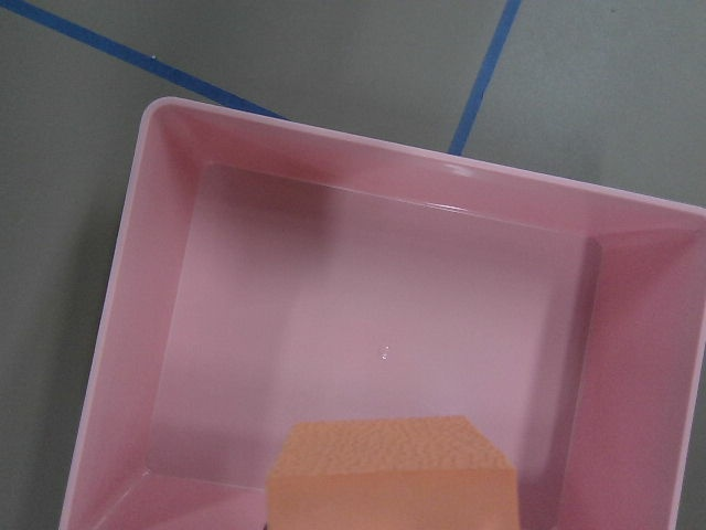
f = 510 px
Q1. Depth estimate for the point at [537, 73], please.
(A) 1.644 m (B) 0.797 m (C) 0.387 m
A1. (C) 0.387 m

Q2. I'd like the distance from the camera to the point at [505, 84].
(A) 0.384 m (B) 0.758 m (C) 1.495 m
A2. (A) 0.384 m

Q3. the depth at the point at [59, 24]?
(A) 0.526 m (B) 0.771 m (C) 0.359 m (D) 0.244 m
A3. (C) 0.359 m

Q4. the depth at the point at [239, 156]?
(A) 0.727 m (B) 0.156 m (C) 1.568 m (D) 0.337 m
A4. (D) 0.337 m

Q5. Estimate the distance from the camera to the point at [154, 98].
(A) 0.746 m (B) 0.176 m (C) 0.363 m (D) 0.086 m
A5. (C) 0.363 m

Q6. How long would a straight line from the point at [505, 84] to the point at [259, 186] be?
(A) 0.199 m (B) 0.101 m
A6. (A) 0.199 m

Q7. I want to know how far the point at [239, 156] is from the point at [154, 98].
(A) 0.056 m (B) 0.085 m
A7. (B) 0.085 m

